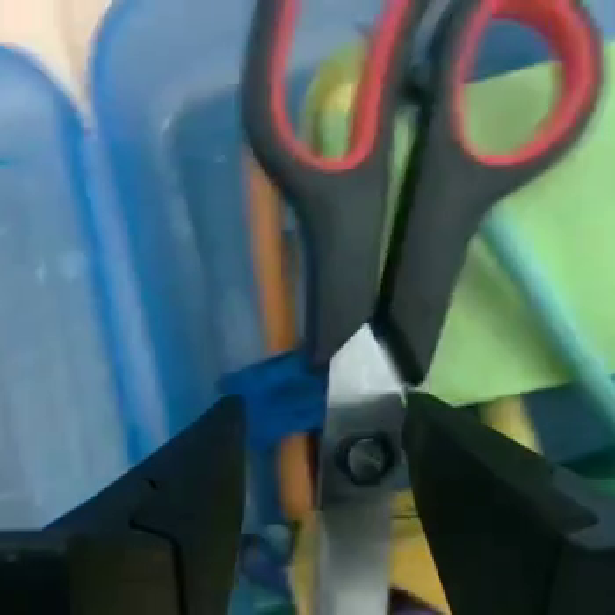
If a finger tracing straight across the picture must touch the red-handled scissors at 345,232 before the teal pen at 568,334, does it start from the right or left?
A. left
B. right
Answer:
A.
Picture a shutter sliding up over the image from the bottom. Which gets covered first: the teal pen at 568,334 or the red-handled scissors at 345,232?
A. the red-handled scissors
B. the teal pen
Answer:
B.
Would nudging the teal pen at 568,334 a little to the right in the camera's view make the gap between the teal pen at 568,334 and the gripper larger or smaller?
A. larger
B. smaller
Answer:
A.
